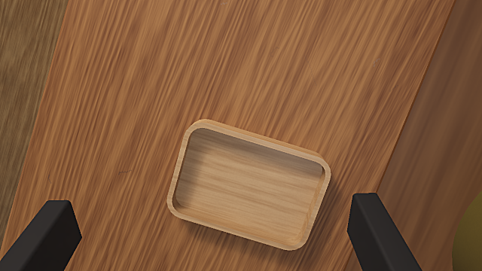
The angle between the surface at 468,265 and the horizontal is 90 degrees.
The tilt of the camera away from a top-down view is 12 degrees.
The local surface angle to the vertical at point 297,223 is 90 degrees.
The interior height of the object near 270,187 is 0.3 inches.
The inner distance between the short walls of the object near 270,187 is 2.6 inches.
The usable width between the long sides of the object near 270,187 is 1.8 inches.
